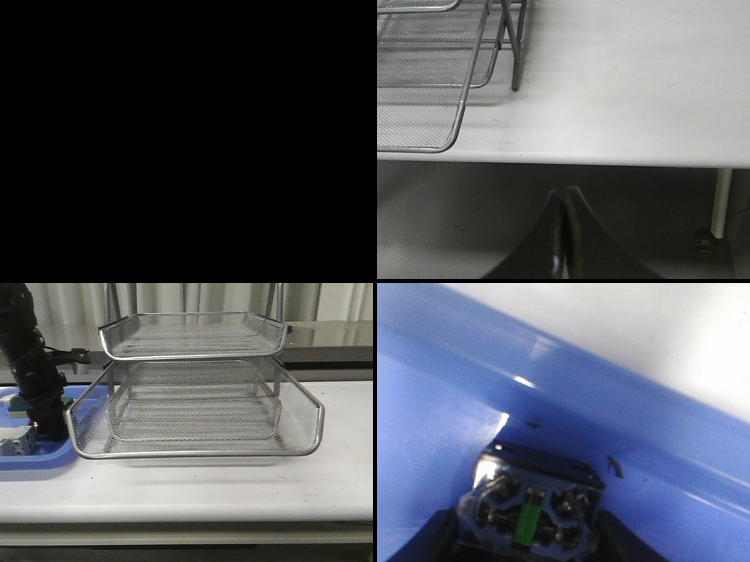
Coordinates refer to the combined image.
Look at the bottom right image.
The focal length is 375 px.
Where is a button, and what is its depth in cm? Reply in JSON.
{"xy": [530, 513], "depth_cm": 10.2}
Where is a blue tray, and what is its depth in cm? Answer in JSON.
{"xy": [392, 436], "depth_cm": 13.1}
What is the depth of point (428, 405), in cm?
12.8
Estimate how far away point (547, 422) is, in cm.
11.9
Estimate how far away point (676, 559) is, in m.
0.13
